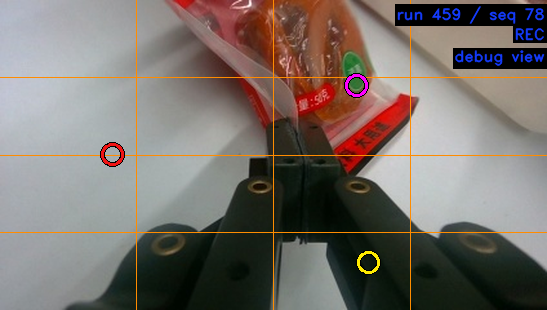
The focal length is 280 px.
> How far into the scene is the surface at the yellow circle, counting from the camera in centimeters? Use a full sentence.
The surface at the yellow circle sits 5.7 cm from the camera.
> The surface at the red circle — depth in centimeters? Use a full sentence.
From the lens, the surface at the red circle is about 9.9 cm away.
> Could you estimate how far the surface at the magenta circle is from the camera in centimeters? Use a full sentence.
The camera is separated from the surface at the magenta circle by 11.0 cm.
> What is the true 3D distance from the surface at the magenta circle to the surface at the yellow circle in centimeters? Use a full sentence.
The distance of the surface at the magenta circle from the surface at the yellow circle is about 7.3 cm.
